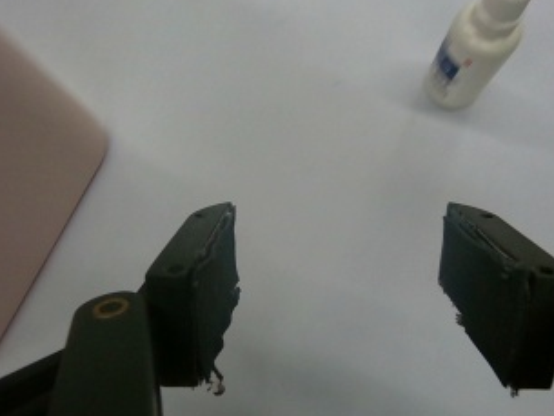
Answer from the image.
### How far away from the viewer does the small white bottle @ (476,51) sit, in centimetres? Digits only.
16.8

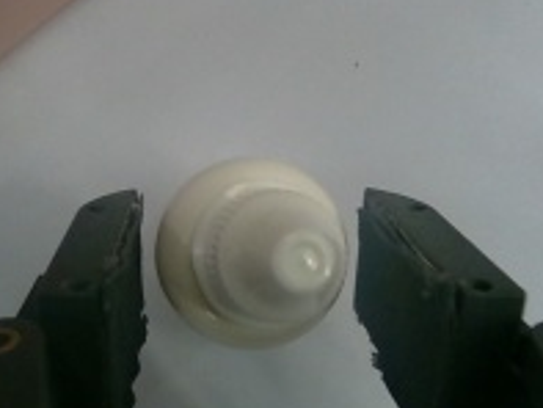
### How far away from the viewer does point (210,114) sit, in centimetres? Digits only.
14.5

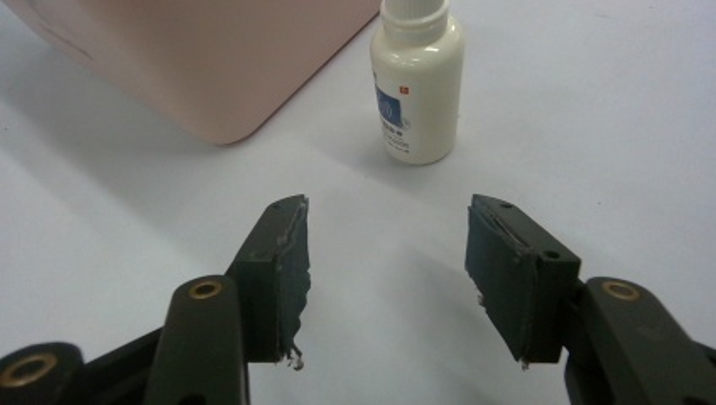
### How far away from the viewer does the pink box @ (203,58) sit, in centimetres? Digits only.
13.8

